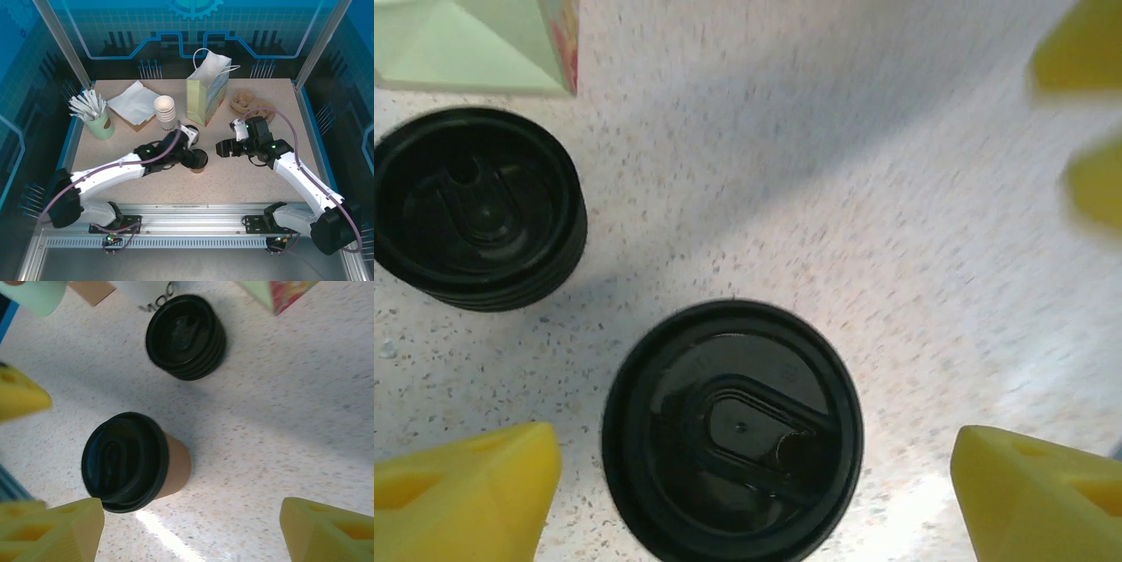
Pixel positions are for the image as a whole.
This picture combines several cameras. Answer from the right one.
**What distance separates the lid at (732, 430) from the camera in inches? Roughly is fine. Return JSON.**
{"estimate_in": 6}

